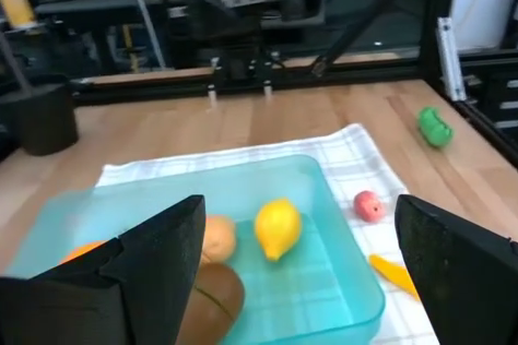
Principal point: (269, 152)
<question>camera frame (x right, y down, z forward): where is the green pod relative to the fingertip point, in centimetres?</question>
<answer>[21.0, -4.8, 35.8]</answer>
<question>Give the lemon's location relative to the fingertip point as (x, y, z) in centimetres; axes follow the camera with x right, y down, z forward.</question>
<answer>[-0.3, 4.5, 21.2]</answer>
